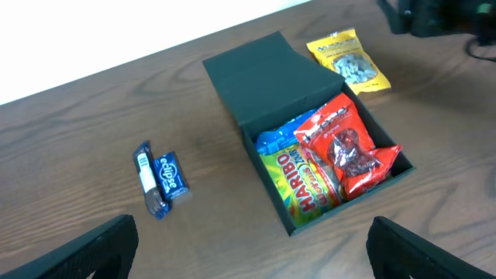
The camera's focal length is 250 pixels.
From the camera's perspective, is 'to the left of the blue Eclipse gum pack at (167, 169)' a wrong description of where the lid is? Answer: yes
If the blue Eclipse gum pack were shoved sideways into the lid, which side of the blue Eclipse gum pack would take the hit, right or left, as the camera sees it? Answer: right
